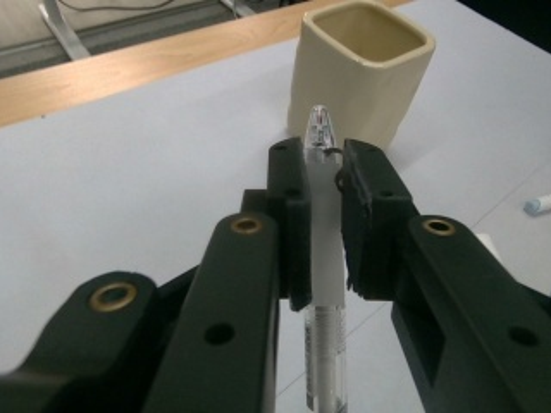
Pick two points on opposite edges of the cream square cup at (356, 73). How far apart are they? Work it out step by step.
Physical size: about 9.3 cm
Edge pixels: (294, 62), (416, 84)
Size in pixels = sqrt((416 - 294)^2 + (84 - 62)^2) = 124 px
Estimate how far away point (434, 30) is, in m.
0.515
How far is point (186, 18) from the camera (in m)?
1.622
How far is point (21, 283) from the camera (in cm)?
22.9
